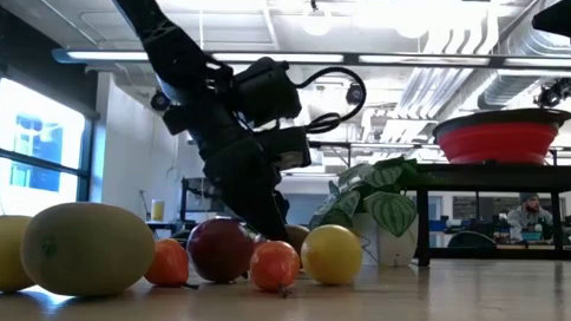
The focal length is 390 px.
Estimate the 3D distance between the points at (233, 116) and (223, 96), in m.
0.035
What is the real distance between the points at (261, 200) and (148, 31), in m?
0.235
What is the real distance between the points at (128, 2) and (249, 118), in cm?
17.9
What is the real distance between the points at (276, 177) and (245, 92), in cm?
12.9
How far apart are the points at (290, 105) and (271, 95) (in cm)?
2.9
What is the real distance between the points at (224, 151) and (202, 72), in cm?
13.3
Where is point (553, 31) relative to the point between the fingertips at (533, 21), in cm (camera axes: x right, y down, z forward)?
2.1, 1.0, 0.0
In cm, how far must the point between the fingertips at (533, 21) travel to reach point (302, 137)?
26.9
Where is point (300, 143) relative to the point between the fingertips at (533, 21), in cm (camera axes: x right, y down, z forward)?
-24.4, 12.3, 1.9
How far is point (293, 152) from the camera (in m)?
0.428
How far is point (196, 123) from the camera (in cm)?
42.8
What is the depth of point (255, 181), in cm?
36.2
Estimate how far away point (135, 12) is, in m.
0.427
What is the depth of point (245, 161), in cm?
33.8
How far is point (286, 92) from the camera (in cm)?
45.6
